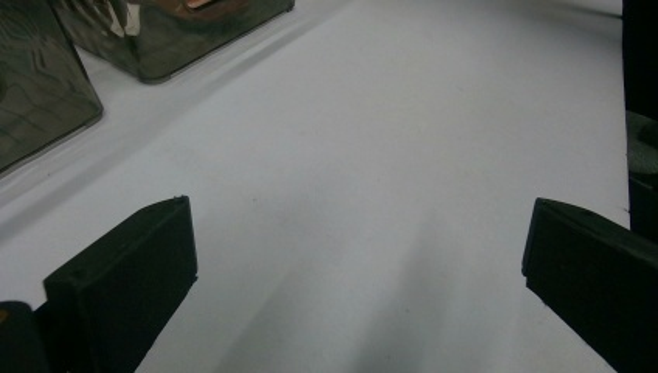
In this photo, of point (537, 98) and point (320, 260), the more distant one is point (537, 98).
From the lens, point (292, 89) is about 211 millimetres away.
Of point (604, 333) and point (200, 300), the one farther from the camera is point (200, 300).
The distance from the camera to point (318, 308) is 129 millimetres.
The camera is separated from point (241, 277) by 133 millimetres.
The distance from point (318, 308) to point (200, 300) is 44 millimetres.
